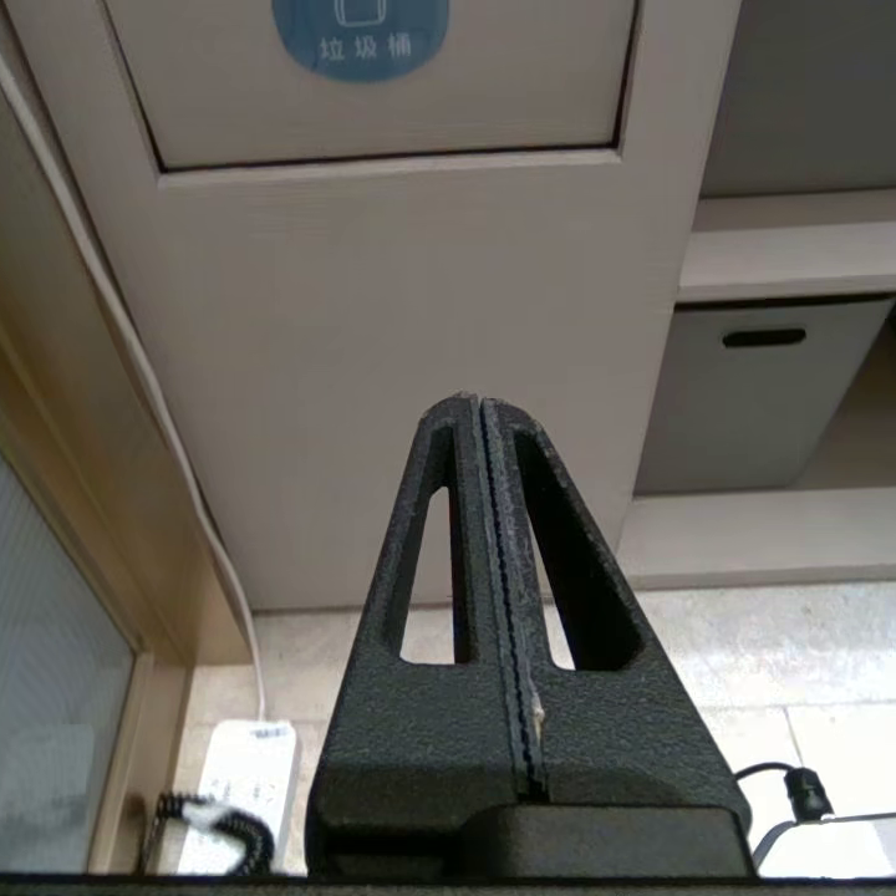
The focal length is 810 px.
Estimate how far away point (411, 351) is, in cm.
63.2
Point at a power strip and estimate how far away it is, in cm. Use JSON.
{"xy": [245, 790], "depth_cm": 78.4}
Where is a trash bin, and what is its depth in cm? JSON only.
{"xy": [370, 75], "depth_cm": 47.3}
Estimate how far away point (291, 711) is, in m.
0.842
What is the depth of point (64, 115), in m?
0.477
